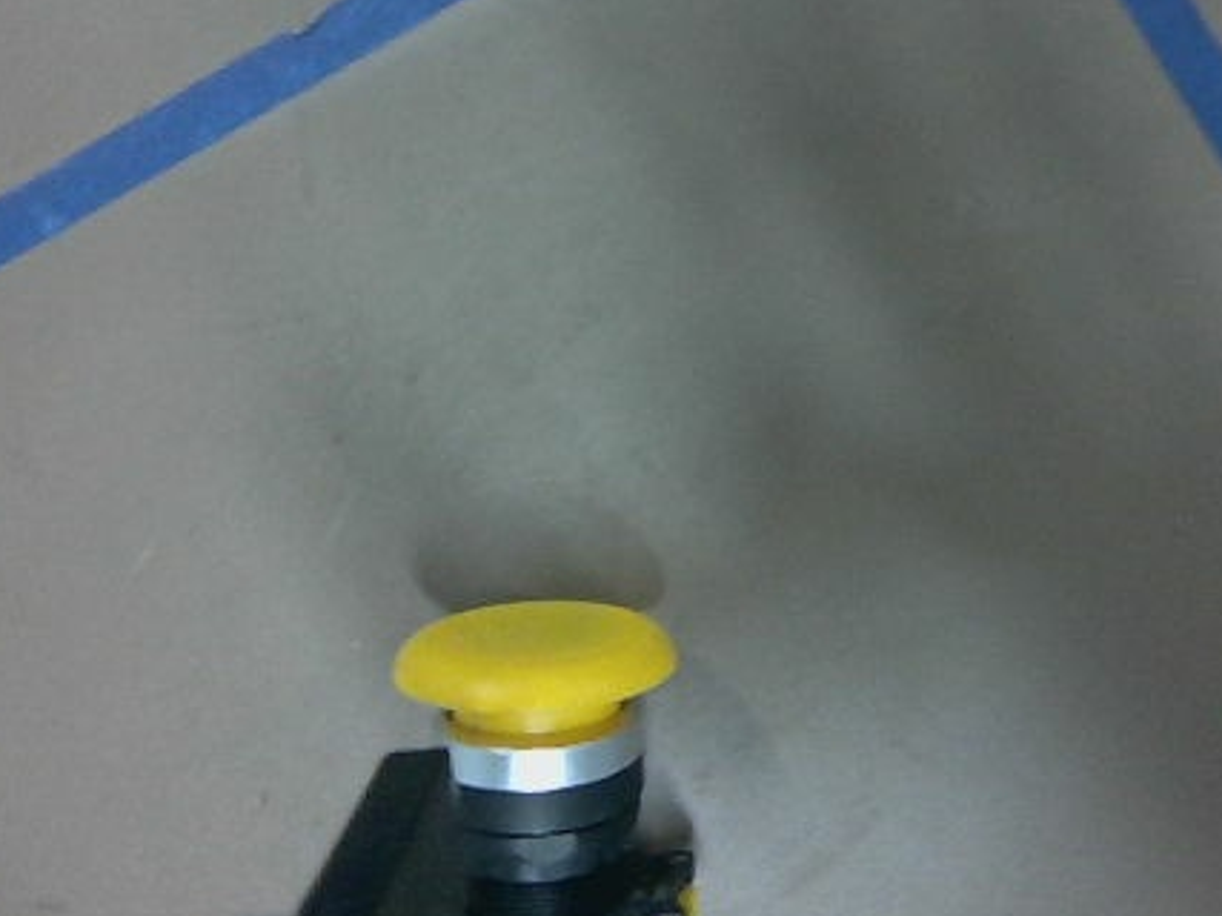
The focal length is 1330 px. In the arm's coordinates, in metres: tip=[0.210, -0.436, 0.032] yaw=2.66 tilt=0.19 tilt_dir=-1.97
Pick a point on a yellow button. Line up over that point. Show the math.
Yellow button: pixel (539, 668)
Where the gripper would land: (835, 698)
Offset right in the picture ≈ -0.039 m
Offset up in the picture ≈ 0.012 m
Picture right, in the arm's axes = (cos(yaw), sin(yaw)) = (cos(2.66), sin(2.66)) = (-0.886, 0.463)
Picture up, in the arm's axes = (-sin(yaw), cos(yaw)) = (-0.463, -0.886)
Move = offset right × picture right + offset up × picture up = -0.039 × (-0.886, 0.463) + 0.012 × (-0.463, -0.886) = (0.029, -0.029) m
New position = tip + move = (0.210, -0.436) + (0.029, -0.029) = (0.239, -0.465) m
Distance to move = √(0.029² + (-0.029)²) = 0.041 m
Lined up before moving (within 0.02 m)? 0.041 ≥ 0.02, so no
